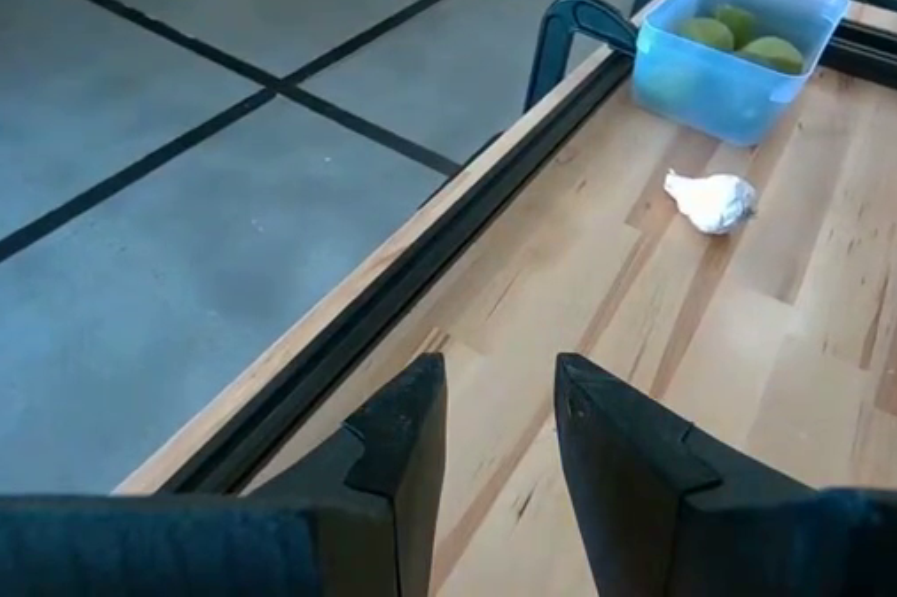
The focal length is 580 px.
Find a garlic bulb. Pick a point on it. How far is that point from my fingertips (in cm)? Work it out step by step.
Where the fingertips would meet: at (507, 383), depth ≈ 11.0 cm
Garlic bulb: at (717, 199), depth ≈ 36.4 cm
Ahead = object depth − fingertip depth = 36.4 − 11.0 = 25.4 cm
Right of the fingertips ≈ 15.7 cm
Down from the fingertips ≈ -7.3 cm
Straight-line distance = √(ahead² + right² + down²) = √(25.4² + 15.7² + (-7.3)²) = 30.7 cm
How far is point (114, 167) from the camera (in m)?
1.67
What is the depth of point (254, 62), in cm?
208.7
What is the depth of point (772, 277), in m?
0.36
